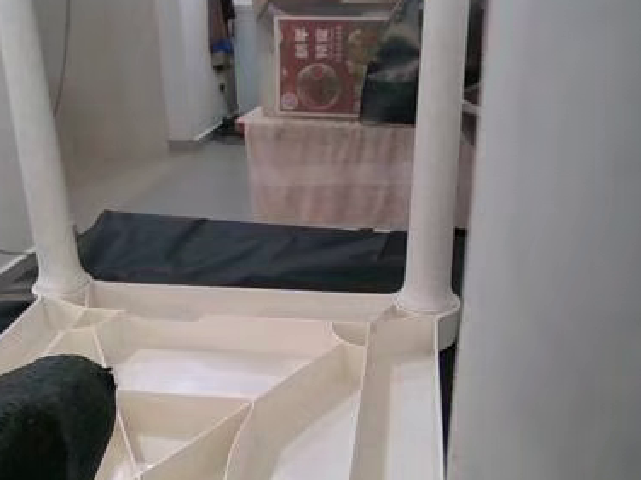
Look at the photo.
**If you measured straight from the point at (304, 380) to the point at (438, 351) with a ruler, what would you get in cm? Return JSON.**
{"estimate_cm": 11.0}

**Does the point at (317, 164) lie beyond 210 cm of the camera? Return JSON.**
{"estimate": false}

**Between the point at (346, 365) and the point at (295, 108), what's closest to the camera? Return JSON.**
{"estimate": "point at (346, 365)"}

**Camera distance of the point at (307, 455) in cm? Return JSON.**
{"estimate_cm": 39.5}

**Compute the depth of the point at (304, 380) in camera coordinates. [cm] Return JSON.**
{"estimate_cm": 45.6}

**From this vantage point, how far off is the point at (438, 351) in cm? Return JSON.**
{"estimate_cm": 50.7}

**Depth to the point at (67, 370), please. [cm] Return JSON.**
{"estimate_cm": 8.8}

**Measure the point at (317, 164) to the point at (67, 370), straight line. [cm] Return JSON.**
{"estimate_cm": 118.4}

